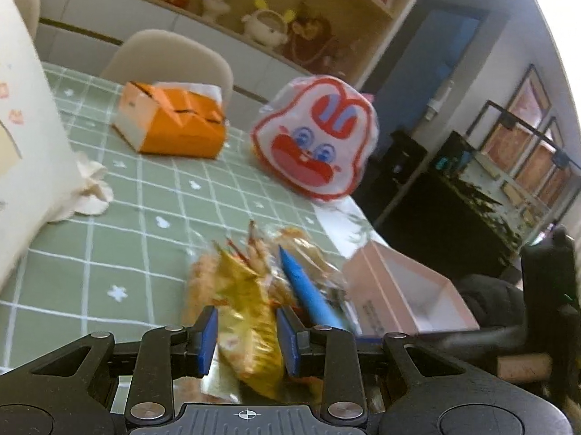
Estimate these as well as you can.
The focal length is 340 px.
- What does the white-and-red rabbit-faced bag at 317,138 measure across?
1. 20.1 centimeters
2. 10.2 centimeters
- 1
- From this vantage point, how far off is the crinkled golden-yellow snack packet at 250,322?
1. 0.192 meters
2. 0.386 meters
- 1
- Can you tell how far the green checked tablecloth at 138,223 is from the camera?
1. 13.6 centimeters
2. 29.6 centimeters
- 2
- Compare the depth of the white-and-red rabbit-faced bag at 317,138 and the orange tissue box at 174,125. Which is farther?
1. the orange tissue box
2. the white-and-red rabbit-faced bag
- 2
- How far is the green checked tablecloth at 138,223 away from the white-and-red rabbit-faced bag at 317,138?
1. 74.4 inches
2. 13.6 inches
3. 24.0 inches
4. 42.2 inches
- 2
